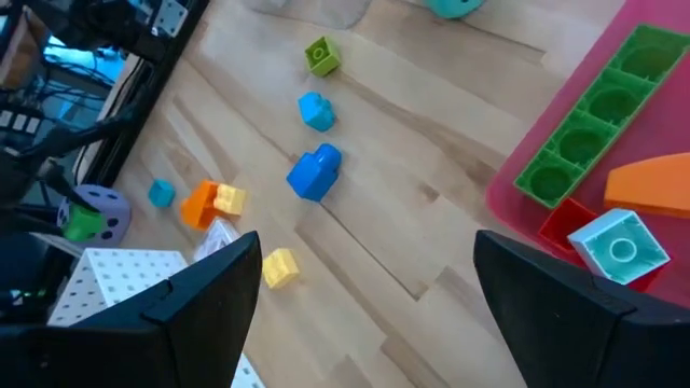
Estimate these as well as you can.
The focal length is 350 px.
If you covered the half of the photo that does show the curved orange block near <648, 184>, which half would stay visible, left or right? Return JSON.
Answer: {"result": "left"}
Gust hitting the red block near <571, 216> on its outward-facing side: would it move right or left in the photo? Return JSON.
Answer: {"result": "left"}
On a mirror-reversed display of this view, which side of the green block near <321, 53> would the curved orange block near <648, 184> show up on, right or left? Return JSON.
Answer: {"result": "left"}
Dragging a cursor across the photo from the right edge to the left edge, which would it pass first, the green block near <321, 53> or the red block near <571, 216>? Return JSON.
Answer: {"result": "the red block"}
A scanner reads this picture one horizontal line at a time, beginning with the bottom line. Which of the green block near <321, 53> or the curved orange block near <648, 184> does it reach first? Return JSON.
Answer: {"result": "the curved orange block"}
